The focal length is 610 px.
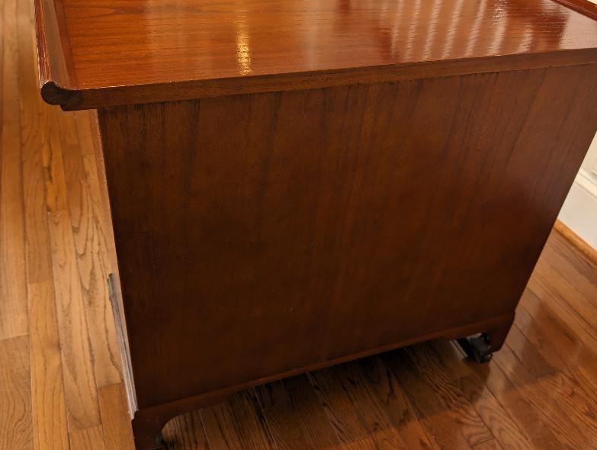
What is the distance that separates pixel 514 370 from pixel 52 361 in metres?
1.17

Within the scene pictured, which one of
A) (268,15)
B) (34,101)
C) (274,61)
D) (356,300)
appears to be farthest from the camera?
(34,101)

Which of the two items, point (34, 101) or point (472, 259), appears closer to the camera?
point (472, 259)

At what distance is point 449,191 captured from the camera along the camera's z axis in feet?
3.88

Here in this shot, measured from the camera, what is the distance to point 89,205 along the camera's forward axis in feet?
6.59

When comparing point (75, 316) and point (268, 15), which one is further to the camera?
point (75, 316)

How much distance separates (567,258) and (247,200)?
1.37m

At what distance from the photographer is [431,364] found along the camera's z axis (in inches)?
62.8

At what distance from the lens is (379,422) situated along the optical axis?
56.6 inches

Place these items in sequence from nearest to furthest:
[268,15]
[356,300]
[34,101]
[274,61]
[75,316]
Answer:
[274,61] → [268,15] → [356,300] → [75,316] → [34,101]

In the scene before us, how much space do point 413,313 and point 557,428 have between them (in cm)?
45

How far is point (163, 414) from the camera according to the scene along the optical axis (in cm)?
127

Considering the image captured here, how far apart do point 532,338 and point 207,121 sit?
1218mm

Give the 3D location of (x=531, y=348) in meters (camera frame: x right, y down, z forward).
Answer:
(0.63, 0.33, 1.67)

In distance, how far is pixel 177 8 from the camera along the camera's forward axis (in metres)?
1.06

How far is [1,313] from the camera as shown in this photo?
5.26 feet

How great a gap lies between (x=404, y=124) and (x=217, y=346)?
565 mm

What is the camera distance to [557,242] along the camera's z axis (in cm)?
205

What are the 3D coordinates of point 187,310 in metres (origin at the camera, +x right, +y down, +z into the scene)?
(-0.20, 0.16, 1.12)

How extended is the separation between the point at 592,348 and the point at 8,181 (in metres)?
1.91

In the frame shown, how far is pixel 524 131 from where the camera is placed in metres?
1.15

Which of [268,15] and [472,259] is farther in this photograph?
[472,259]

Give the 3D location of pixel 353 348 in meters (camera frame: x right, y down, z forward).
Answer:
(0.13, 0.28, 1.40)
